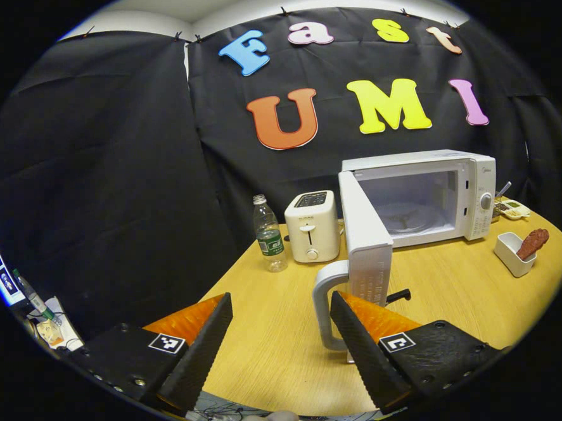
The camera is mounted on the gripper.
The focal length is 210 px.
1. Looking at this photo, what's the depth of the spot at pixel [433, 90]? A rough figure will do.
Roughly 56 centimetres.
2. Looking at this photo, what's the depth of the spot at pixel [430, 248]? A rough figure will do.
Roughly 40 centimetres.
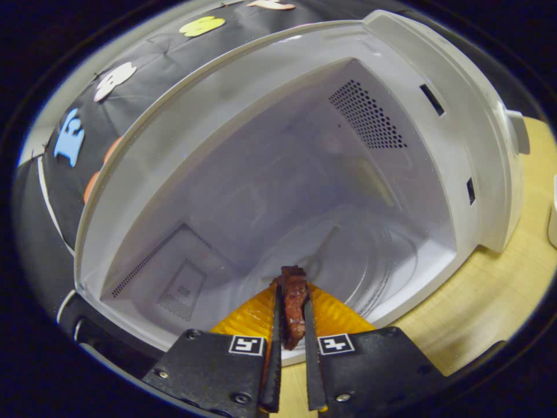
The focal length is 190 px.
3. Looking at this photo, what's the depth of the spot at pixel [362, 339]? A rough figure will do.
Roughly 5 centimetres.
4. Looking at this photo, what's the depth of the spot at pixel [248, 337]? A rough figure will do.
Roughly 6 centimetres.
